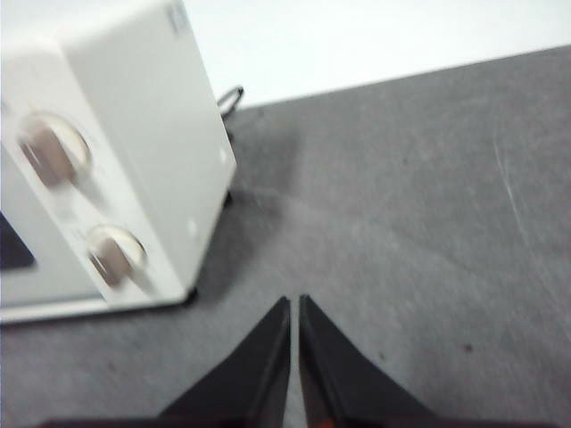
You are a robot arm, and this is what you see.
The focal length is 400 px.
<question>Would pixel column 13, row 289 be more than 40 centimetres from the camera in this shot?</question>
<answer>no</answer>
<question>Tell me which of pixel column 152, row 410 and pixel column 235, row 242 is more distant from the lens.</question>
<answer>pixel column 235, row 242</answer>
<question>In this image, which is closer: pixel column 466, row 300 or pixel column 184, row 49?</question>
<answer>pixel column 466, row 300</answer>
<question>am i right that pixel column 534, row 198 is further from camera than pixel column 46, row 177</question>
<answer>yes</answer>
